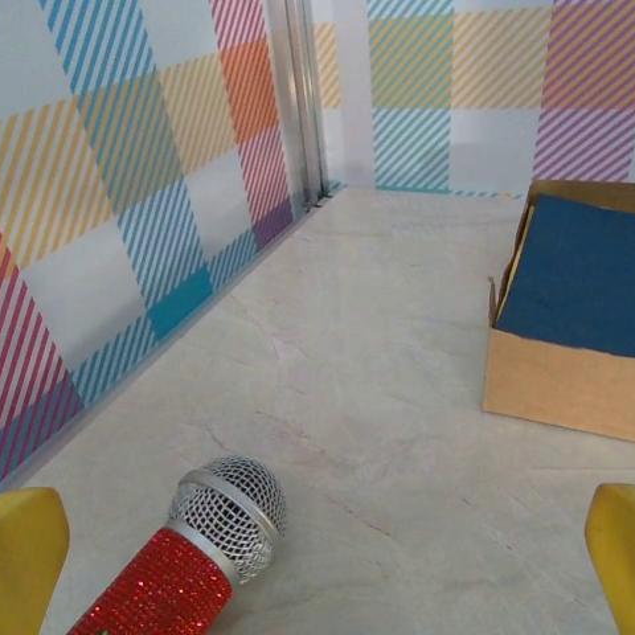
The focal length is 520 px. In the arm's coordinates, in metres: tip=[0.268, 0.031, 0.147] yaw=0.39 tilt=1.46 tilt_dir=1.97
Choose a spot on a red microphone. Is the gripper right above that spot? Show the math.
Red microphone: at (191, 556)
Where the gripper would land: below the image
Offset right in the image ≈ -0.056 m
Offset up in the image ≈ 0.056 m
Image right, in the arm's axes = (cos(yaw), sin(yaw)) = (cos(0.39), sin(0.39)) = (0.925, 0.380)
Image up, in the arm's axes = (-sin(yaw), cos(yaw)) = (-0.380, 0.925)
Move = offset right × image right + offset up × image up = -0.056 × (0.925, 0.380) + 0.056 × (-0.380, 0.925) = (-0.073, 0.031) m
New position = tip + move = (0.268, 0.031) + (-0.073, 0.031) = (0.195, 0.062) m
Distance to move = √((-0.073)² + 0.031²) = 0.079 m
Lined up (within 0.02 m)? 0.079 ≥ 0.02, so no
